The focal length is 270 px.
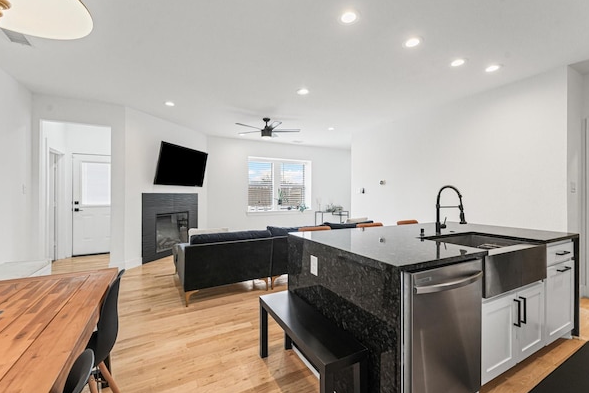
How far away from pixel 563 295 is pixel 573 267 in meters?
0.28

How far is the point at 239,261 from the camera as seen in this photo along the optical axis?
11.3ft

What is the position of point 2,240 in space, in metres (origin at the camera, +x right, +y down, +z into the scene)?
(-3.64, 0.55, 3.46)

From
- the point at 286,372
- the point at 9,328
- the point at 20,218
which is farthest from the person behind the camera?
the point at 20,218

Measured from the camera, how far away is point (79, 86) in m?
3.86

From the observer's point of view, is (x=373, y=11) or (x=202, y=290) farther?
(x=202, y=290)

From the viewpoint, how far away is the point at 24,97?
394cm

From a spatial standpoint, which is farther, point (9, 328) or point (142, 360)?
point (142, 360)

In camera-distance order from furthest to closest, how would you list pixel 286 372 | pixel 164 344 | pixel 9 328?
pixel 164 344, pixel 286 372, pixel 9 328

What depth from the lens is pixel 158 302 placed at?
10.9ft

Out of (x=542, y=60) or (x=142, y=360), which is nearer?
(x=142, y=360)

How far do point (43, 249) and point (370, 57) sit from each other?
19.0 feet

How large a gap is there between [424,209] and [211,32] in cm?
419

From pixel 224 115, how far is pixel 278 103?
1254 millimetres

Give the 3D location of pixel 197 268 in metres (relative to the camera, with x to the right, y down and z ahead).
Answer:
(-1.13, 0.85, 3.21)

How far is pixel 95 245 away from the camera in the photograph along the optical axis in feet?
19.7

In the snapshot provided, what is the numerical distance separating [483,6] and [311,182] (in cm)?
646

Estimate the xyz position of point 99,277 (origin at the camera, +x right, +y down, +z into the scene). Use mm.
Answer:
(-1225, 511, 1733)

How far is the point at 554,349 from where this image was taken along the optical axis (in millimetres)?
2166

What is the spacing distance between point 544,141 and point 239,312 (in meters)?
4.14

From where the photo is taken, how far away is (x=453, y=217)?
434 centimetres

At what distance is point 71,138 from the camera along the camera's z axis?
19.1 ft

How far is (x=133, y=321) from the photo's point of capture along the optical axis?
2.82 m
